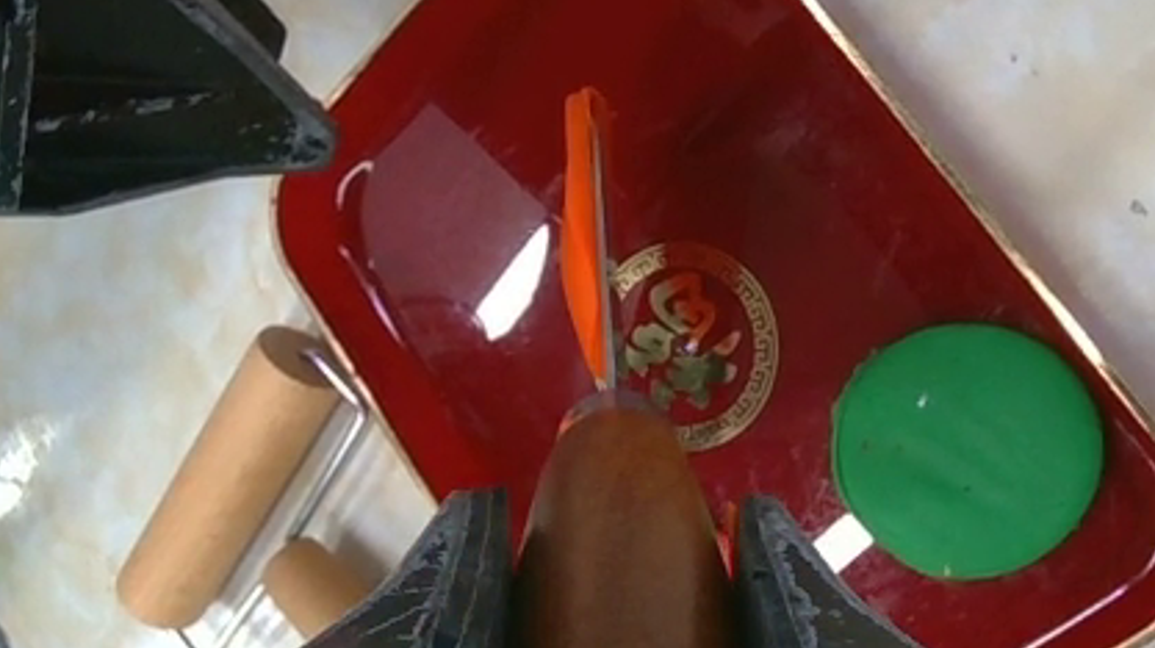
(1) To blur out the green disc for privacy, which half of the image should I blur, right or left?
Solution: right
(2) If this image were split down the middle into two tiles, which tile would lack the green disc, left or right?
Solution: left
